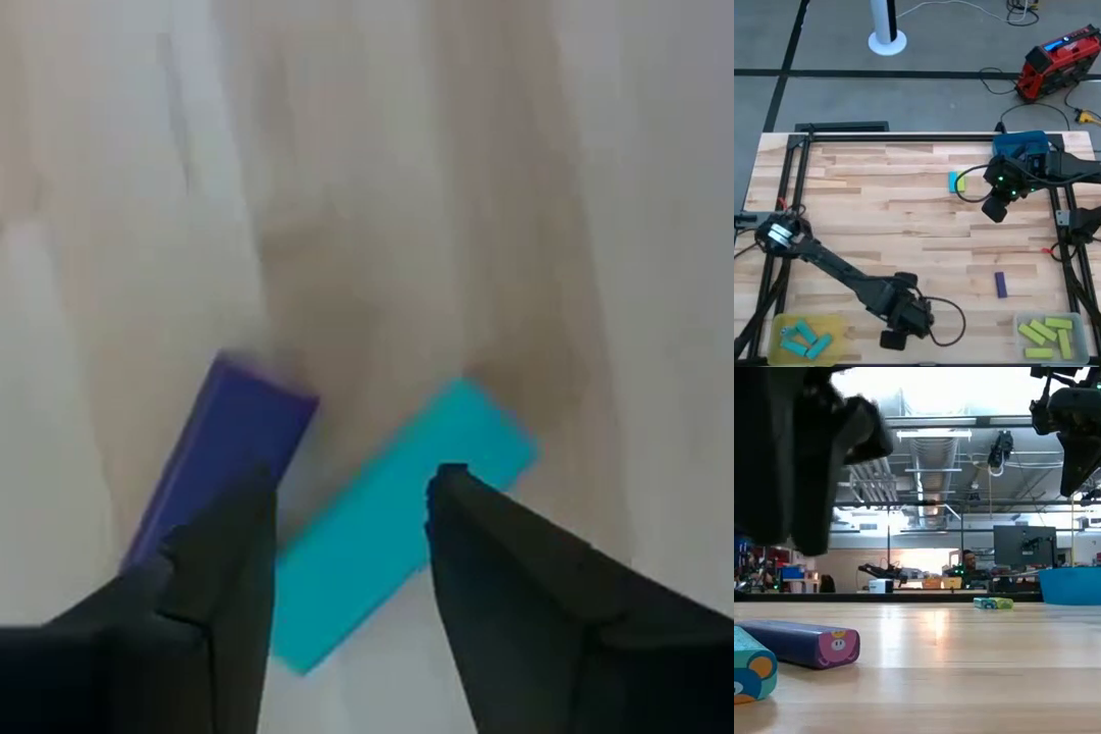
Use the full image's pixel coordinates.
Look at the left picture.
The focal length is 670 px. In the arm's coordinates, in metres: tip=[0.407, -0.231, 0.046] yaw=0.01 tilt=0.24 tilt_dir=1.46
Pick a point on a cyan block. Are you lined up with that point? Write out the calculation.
Cyan block: at (400, 522)
Where the gripper would land: (331, 433)
Error right in the image ≈ 0.015 m
Error up in the image ≈ -0.019 m
Image right, in the arm's axes = (cos(yaw), sin(yaw)) = (cos(0.01), sin(0.01)) = (1.000, 0.010)
Image up, in the arm's axes = (-sin(yaw), cos(yaw)) = (-0.010, 1.000)
Move = error right × image right + error up × image up = 0.015 × (1.000, 0.010) + (-0.019) × (-0.010, 1.000) = (0.015, -0.019) m
Target = tip + move = (0.407, -0.231) + (0.015, -0.019) = (0.422, -0.250) m
Length of the move = √(0.015² + (-0.019)²) = 0.024 m
Lined up (within 0.02 m)? 0.024 ≥ 0.02, so no
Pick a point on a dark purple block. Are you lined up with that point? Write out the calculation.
Dark purple block: at (226, 451)
Where the gripper would land: (331, 433)
Error right in the image ≈ -0.024 m
Error up in the image ≈ -0.003 m
Image right, in the arm's axes = (cos(yaw), sin(yaw)) = (cos(0.01), sin(0.01)) = (1.000, 0.010)
Image up, in the arm's axes = (-sin(yaw), cos(yaw)) = (-0.010, 1.000)
Move = error right × image right + error up × image up = -0.024 × (1.000, 0.010) + (-0.003) × (-0.010, 1.000) = (-0.024, -0.003) m
Target = tip + move = (0.407, -0.231) + (-0.024, -0.003) = (0.383, -0.234) m
Length of the move = √((-0.024)² + (-0.003)²) = 0.024 m
Lined up (within 0.02 m)? 0.024 ≥ 0.02, so no
